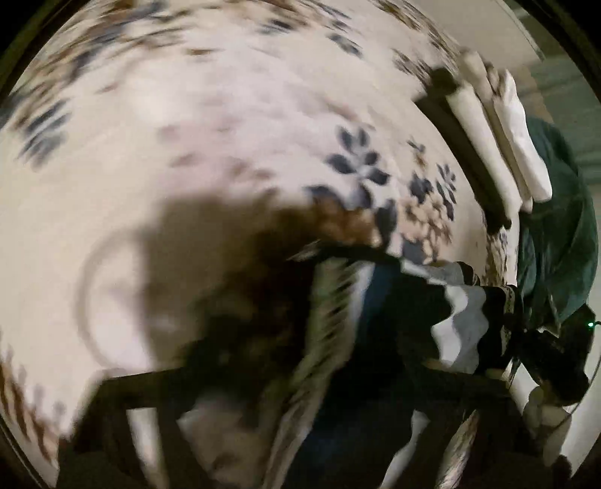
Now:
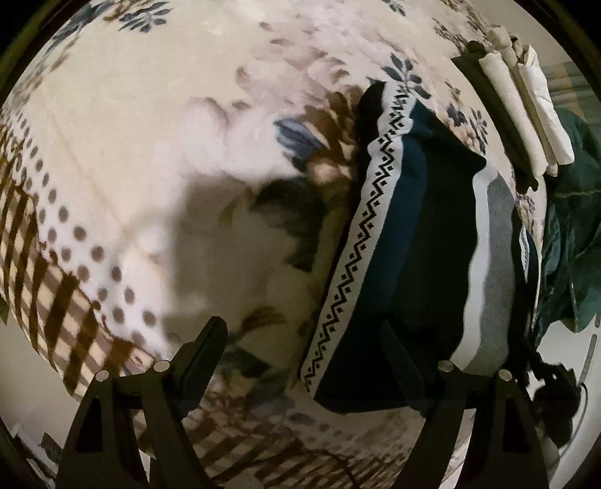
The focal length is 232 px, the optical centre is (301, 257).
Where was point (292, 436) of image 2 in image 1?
out of view
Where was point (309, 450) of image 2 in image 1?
out of view
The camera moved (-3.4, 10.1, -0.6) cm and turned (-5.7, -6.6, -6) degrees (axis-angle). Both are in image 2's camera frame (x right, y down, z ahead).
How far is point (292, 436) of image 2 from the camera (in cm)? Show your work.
In image 1: out of view, so can't triangulate
Depth by eye ≈ 16.4 cm
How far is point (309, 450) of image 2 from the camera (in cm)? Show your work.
In image 1: out of view, so can't triangulate
Depth by eye ≈ 17.4 cm
